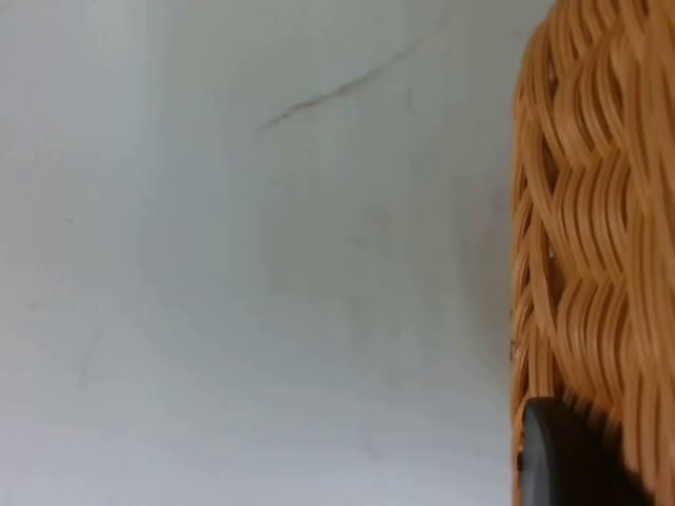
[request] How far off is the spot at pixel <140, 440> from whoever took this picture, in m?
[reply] Its depth is about 0.21 meters.
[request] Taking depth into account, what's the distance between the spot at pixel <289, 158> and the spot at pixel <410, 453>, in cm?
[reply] Estimated: 11 centimeters.
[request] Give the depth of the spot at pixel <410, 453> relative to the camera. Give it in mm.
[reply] The camera is 234 millimeters from the spot at pixel <410, 453>.
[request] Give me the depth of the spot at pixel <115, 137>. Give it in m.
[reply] It's about 0.21 meters away.
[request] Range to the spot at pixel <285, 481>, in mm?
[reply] 225 millimeters.
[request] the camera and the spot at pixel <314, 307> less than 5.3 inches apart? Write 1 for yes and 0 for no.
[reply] 0
